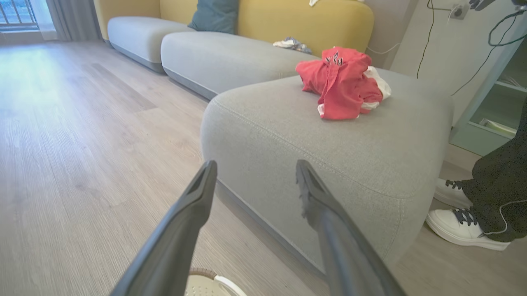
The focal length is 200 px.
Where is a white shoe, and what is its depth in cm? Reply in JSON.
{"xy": [453, 223], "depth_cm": 64.9}
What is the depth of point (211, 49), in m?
1.14
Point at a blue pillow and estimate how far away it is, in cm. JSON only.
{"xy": [215, 17], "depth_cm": 157.6}
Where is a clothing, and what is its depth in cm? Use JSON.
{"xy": [334, 76], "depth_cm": 42.6}
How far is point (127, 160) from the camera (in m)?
0.78
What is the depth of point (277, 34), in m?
1.44
